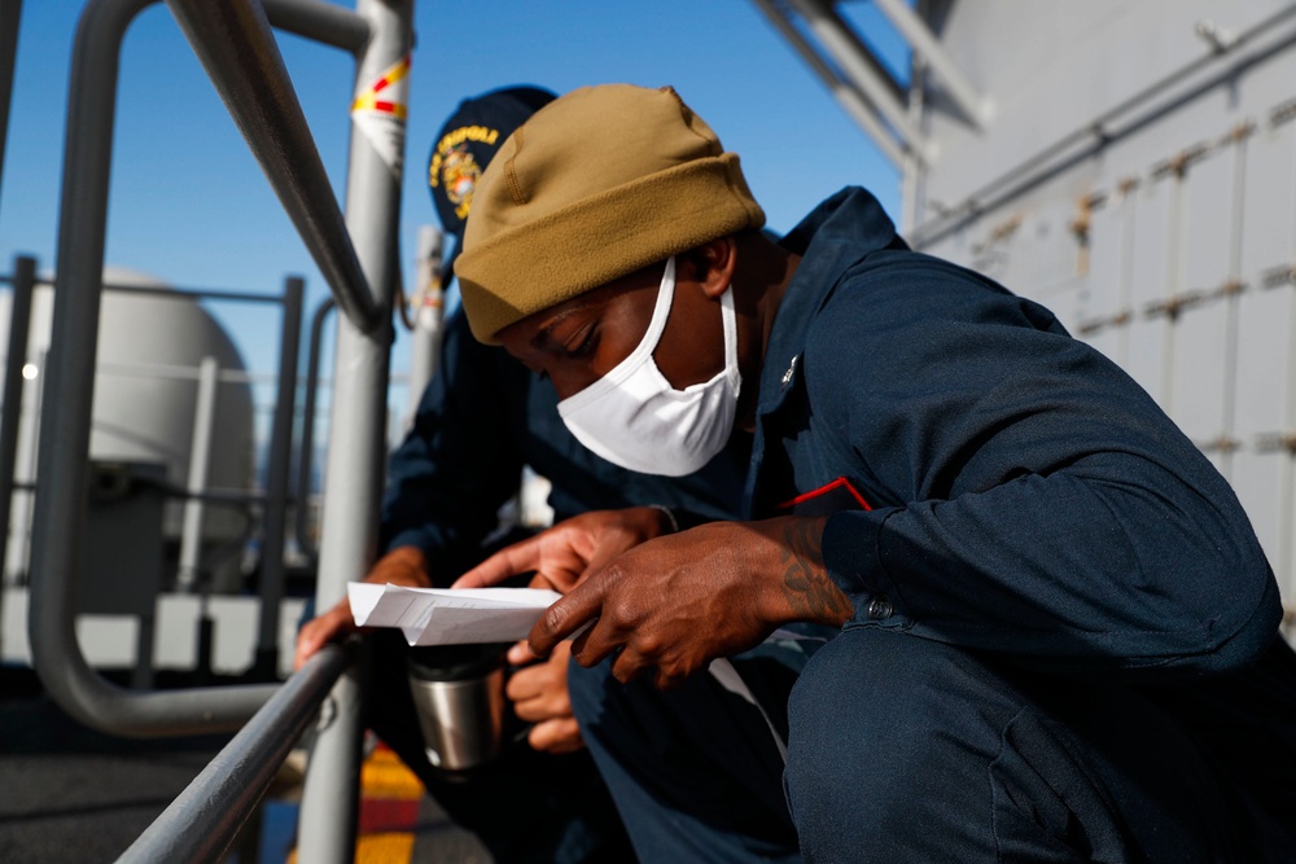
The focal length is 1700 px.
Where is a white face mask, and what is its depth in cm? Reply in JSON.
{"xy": [655, 406], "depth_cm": 130.5}
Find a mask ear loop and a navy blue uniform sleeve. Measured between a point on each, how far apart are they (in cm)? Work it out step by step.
Mask ear loop: at (730, 336), depth ≈ 130.2 cm
Navy blue uniform sleeve: at (1023, 487), depth ≈ 99.6 cm
Offset across the image ≈ 19.0 cm
Depth offset = 130.2 − 99.6 = 30.6 cm
Straight-line distance = √(offset across the image² + depth offset²) = √(19.0² + 30.6²) = 36.0 cm
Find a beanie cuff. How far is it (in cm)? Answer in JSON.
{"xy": [603, 241], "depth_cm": 126.3}
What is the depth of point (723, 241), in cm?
131.6
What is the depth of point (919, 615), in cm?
102.1
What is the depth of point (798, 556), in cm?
106.2
